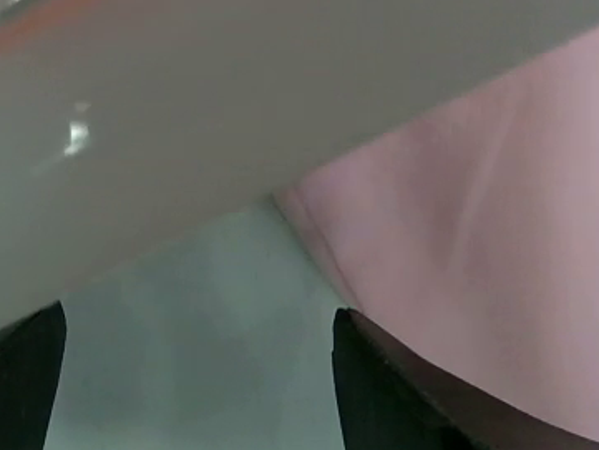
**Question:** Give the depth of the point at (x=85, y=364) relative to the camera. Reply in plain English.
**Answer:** It's roughly 16.7 centimetres from the lens.

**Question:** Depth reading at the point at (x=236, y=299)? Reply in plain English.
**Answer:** Its depth is about 16.8 centimetres.

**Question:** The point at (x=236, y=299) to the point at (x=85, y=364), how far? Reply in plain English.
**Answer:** Close to 4.4 centimetres.

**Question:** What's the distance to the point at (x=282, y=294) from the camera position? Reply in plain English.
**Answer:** The point at (x=282, y=294) sits about 17.0 centimetres away.

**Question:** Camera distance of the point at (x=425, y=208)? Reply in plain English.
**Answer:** I'd estimate 16.7 centimetres.

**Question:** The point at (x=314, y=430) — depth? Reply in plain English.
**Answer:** 19.3 centimetres from the camera.

